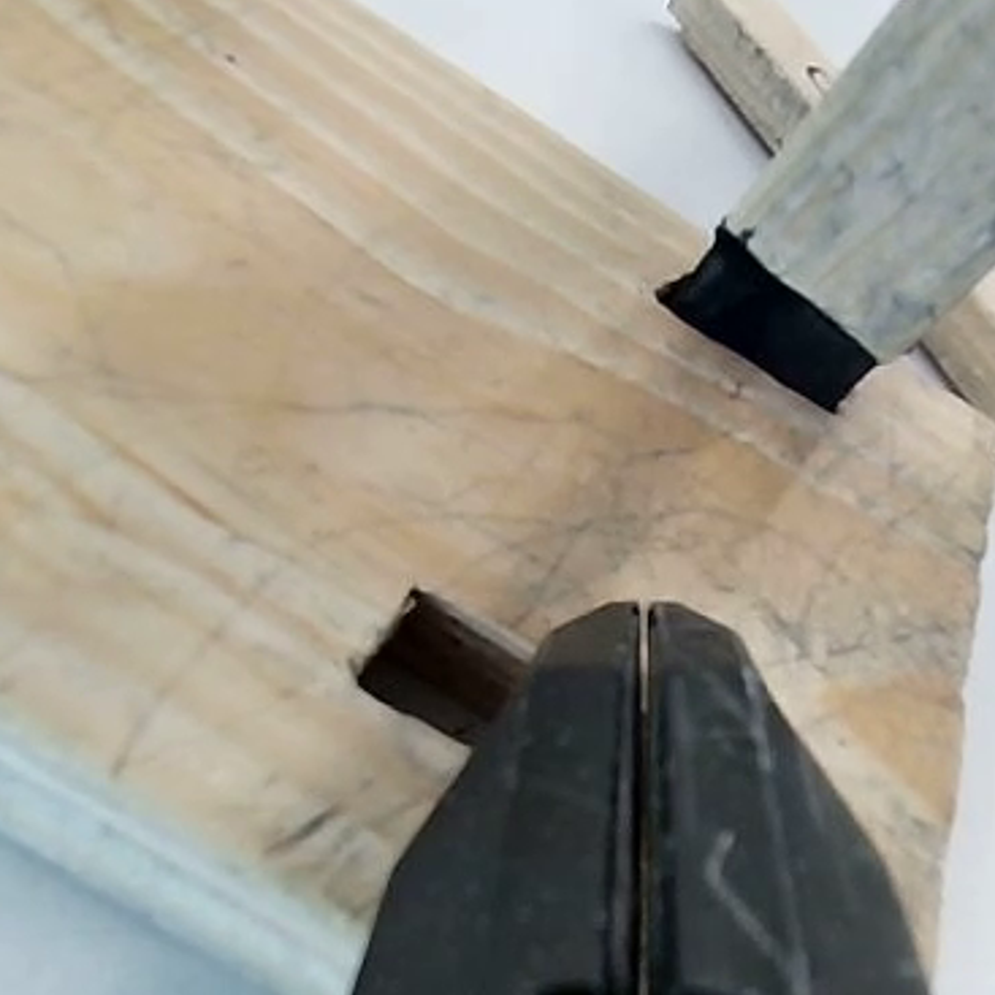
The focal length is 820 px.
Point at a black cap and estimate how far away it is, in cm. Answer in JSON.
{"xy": [784, 315], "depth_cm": 14.5}
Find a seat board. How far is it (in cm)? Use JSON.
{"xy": [136, 348], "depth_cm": 9.7}
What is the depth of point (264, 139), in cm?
13.1
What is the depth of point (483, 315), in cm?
12.7
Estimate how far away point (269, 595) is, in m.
0.085
